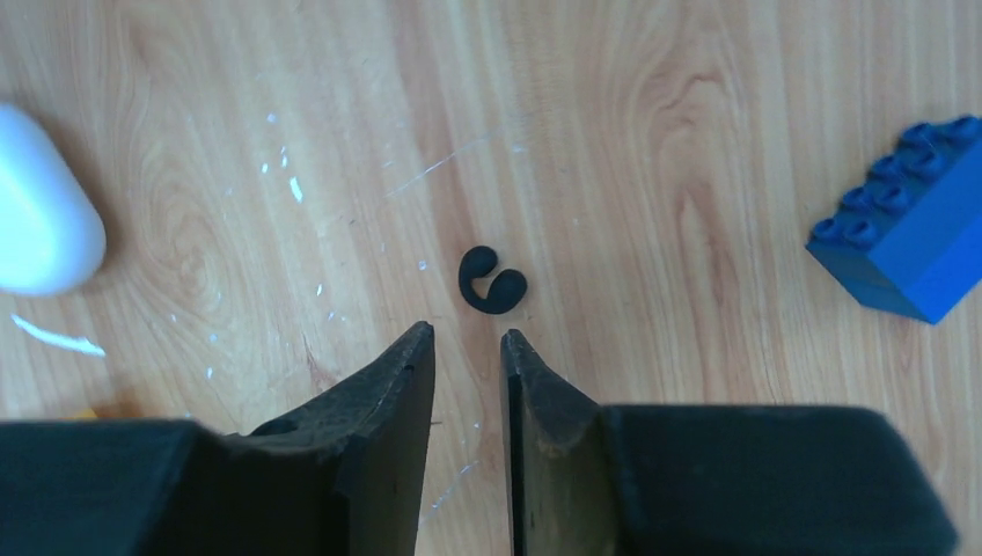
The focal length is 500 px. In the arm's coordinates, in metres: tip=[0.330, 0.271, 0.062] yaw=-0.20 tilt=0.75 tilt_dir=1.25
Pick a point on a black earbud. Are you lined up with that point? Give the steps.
Black earbud: pixel (510, 286)
Where the gripper would land if lowered straight down: (459, 306)
Error right in the picture ≈ 0.018 m
Error up in the picture ≈ 0.009 m
Picture right, in the arm's axes = (cos(yaw), sin(yaw)) = (cos(-0.20), sin(-0.20)) = (0.980, -0.199)
Picture up, in the arm's axes = (-sin(yaw), cos(yaw)) = (0.199, 0.980)
Move = error right × picture right + error up × picture up = 0.018 × (0.980, -0.199) + 0.009 × (0.199, 0.980) = (0.019, 0.005) m
New position = tip + move = (0.330, 0.271) + (0.019, 0.005) = (0.349, 0.276) m
Distance to move = √(0.019² + 0.005²) = 0.01965 m
Lined up (within 0.02 m)? 0.01965 < 0.02, so yes
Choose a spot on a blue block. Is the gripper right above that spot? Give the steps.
Blue block: pixel (898, 242)
Where the gripper would land if lowered straight down: (459, 306)
Error right in the picture ≈ 0.148 m
Error up in the picture ≈ 0.025 m
Picture right, in the arm's axes = (cos(yaw), sin(yaw)) = (cos(-0.20), sin(-0.20)) = (0.980, -0.199)
Picture up, in the arm's axes = (-sin(yaw), cos(yaw)) = (0.199, 0.980)
Move = error right × picture right + error up × picture up = 0.148 × (0.980, -0.199) + 0.025 × (0.199, 0.980) = (0.150, -0.005) m
New position = tip + move = (0.330, 0.271) + (0.150, -0.005) = (0.480, 0.266) m
Distance to move = √(0.150² + (-0.005)²) = 0.150 m
Lined up (within 0.02 m)? 0.150 ≥ 0.02, so no
